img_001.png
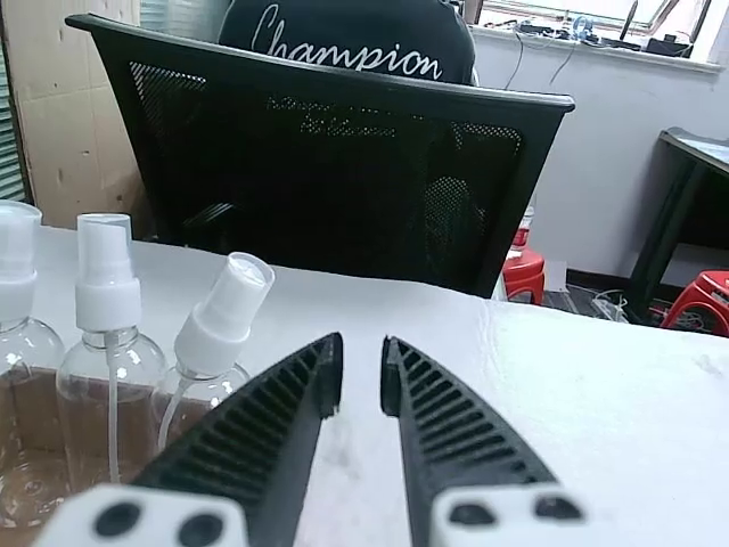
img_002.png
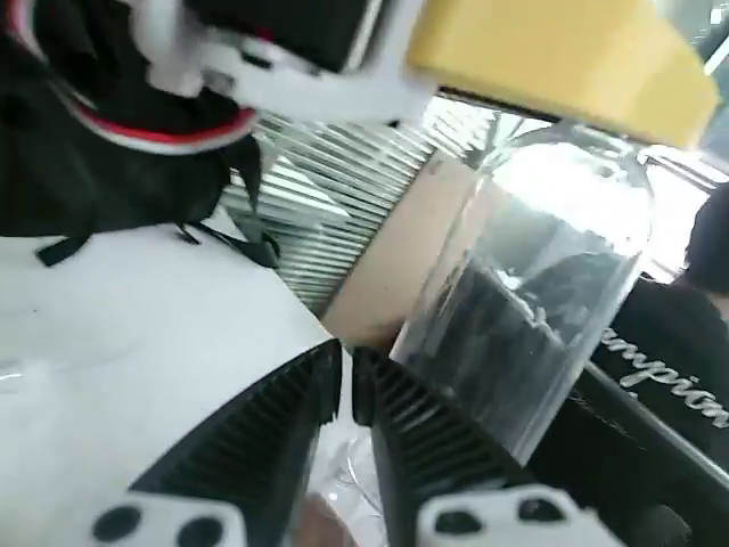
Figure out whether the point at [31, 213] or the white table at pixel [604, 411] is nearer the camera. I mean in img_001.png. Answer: The point at [31, 213].
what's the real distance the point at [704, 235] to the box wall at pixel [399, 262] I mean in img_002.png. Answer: 703 millimetres.
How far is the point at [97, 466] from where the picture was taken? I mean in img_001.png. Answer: 217 millimetres.
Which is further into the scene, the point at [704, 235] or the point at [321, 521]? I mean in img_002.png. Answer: The point at [704, 235].
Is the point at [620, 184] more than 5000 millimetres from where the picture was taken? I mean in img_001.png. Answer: Nope.
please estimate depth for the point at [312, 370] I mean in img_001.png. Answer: 107 millimetres.
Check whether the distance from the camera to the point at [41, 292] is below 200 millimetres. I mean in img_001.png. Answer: Nope.
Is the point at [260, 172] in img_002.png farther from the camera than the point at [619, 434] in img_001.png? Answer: Yep.
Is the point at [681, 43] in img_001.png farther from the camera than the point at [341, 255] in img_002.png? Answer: Yep.
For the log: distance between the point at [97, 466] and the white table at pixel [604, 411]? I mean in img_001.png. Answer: 318 millimetres.
